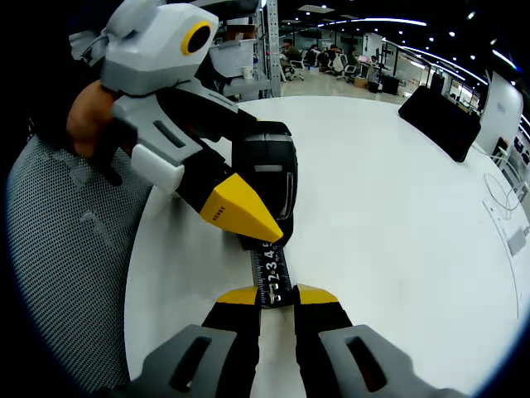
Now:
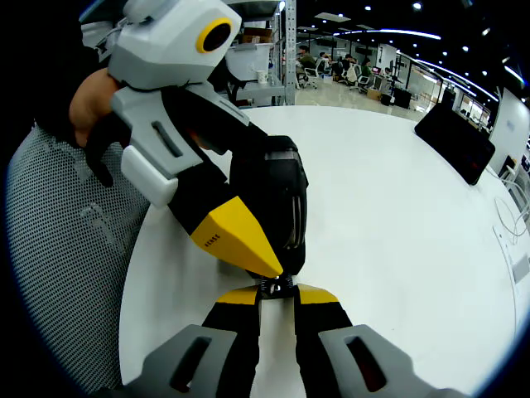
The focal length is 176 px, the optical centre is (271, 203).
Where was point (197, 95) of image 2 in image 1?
[187, 92]
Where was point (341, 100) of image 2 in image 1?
[328, 90]
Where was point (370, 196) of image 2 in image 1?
[353, 174]
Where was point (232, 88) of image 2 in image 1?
[218, 85]
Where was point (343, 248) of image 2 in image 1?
[328, 220]
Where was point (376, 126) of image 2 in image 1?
[359, 111]
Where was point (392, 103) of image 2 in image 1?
[379, 90]
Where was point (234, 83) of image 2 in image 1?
[220, 80]
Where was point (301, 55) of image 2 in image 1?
[286, 48]
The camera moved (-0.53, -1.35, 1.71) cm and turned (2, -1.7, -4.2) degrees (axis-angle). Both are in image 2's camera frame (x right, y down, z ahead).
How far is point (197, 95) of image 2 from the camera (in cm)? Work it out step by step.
Match in image 1: (187, 92)
Lens distortion: too large to triangulate
Estimated depth ≈ 10.4 cm
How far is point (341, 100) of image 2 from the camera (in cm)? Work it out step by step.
Match in image 1: (328, 90)
Lens distortion: too large to triangulate
Estimated depth ≈ 289.5 cm
